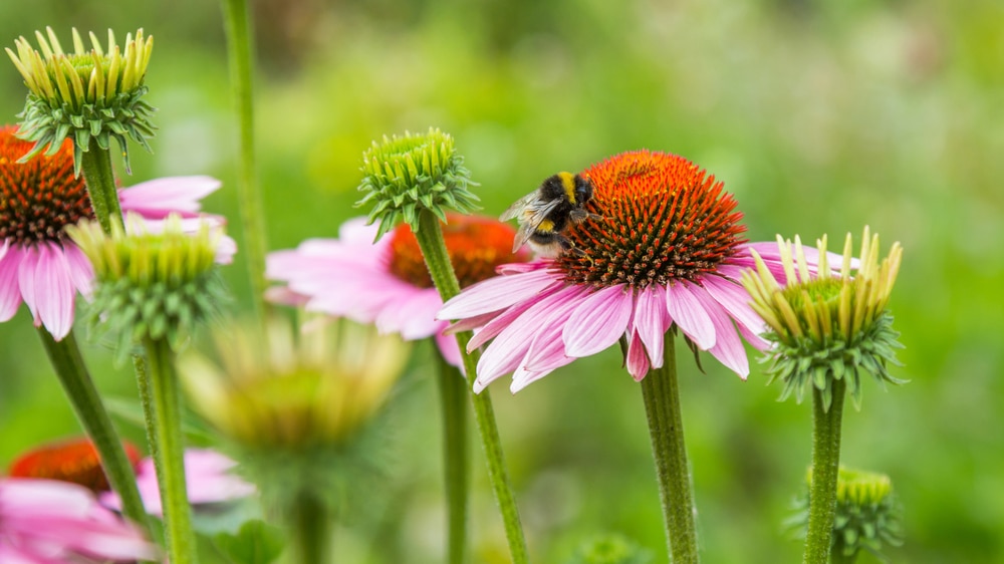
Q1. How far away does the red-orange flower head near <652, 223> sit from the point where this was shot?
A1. Approx. 35.9 cm.

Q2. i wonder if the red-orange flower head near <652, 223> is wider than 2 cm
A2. Yes.

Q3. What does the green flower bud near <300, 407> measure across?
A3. Approx. 3.5 cm.

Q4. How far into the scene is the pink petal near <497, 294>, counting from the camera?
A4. Approx. 34.3 cm.

